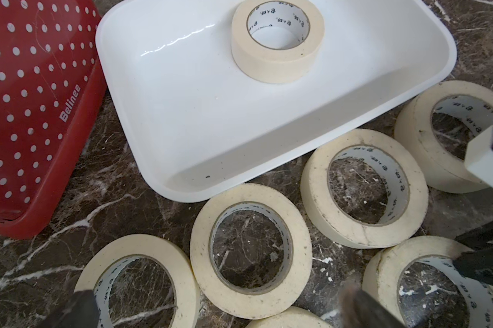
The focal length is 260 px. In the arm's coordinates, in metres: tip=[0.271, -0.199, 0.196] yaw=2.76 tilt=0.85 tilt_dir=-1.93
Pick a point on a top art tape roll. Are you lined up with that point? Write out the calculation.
Top art tape roll: at (276, 19)
Going straight down, the gripper lands at: (225, 281)
Gap right in the image ≈ 0.077 m
Gap up in the image ≈ 0.315 m
Image right, in the arm's axes = (cos(yaw), sin(yaw)) = (cos(2.76), sin(2.76)) = (-0.928, 0.372)
Image up, in the arm's axes = (-sin(yaw), cos(yaw)) = (-0.372, -0.928)
Move = gap right × image right + gap up × image up = 0.077 × (-0.928, 0.372) + 0.315 × (-0.372, -0.928) = (-0.189, -0.264) m
Target = tip + move = (0.271, -0.199) + (-0.189, -0.264) = (0.082, -0.463) m
Distance to move = √((-0.189)² + (-0.264)²) = 0.325 m
Lined up (within 0.02 m)? 0.325 ≥ 0.02, so no
